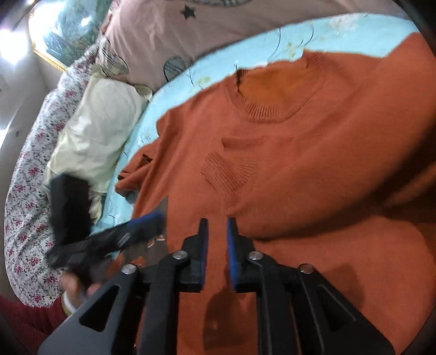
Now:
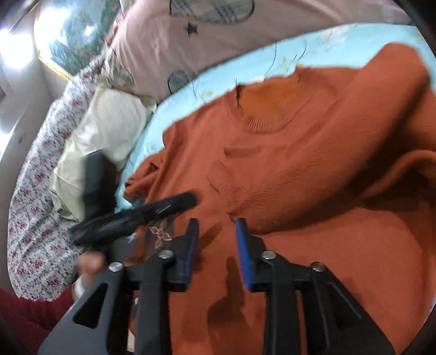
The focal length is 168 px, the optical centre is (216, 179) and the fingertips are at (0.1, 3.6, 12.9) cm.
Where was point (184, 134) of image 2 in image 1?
[179, 123]
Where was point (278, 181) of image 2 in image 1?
[284, 182]
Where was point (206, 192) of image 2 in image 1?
[203, 187]
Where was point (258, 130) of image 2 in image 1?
[261, 119]
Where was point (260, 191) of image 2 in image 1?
[264, 192]
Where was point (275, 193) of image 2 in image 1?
[282, 194]
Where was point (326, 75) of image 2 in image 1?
[337, 61]
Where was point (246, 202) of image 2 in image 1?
[248, 203]
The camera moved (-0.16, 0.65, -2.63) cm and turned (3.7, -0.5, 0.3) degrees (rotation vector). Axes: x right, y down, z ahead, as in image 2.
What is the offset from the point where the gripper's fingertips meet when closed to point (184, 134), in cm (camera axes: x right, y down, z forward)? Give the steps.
Match in image 1: (179, 123)
Lens distortion: small
Without the rotation = (179, 123) rotated by (-3.7, 0.5, -0.3) degrees = (181, 135)
Disparity in x = 181 − 184 = -3 px, too small to triangulate
Depth ≈ 35.1 cm
Right of the camera ≈ -7.0 cm
Down from the camera ≈ -9.8 cm
From the fingertips = (right, down, depth) − fingertips = (-7.0, -9.8, 35.1) − (0.1, 3.6, 12.9) = (-7.1, -13.4, 22.2) cm
Between the fingers? no
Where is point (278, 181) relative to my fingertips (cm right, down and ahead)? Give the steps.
Match in image 1: (284, 182)
Lens distortion: too large to triangulate
Depth ≈ 12.4 cm
Right of the camera ≈ 4.8 cm
Down from the camera ≈ 0.1 cm
From the fingertips = (right, down, depth) − fingertips = (4.8, 0.1, 12.4) − (0.1, 3.6, 12.9) = (4.7, -3.5, -0.5) cm
Between the fingers? no
